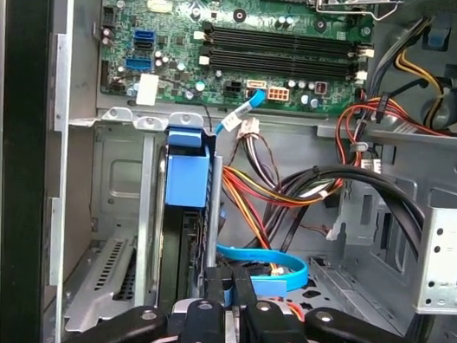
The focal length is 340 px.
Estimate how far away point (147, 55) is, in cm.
30.6
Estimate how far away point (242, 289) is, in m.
0.129
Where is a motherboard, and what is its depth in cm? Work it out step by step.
Position in the image: (209, 20)
Endpoints: (102, 12), (372, 27)
Apparent span = √((372 − 102)² + (27 − 12)²) = 270 px
Physical span ≈ 24.6 cm
Depth = focal length × physical span ÷ apparent span = 340 × 24.6 ÷ 270 = 31.0 cm
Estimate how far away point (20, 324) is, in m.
0.162
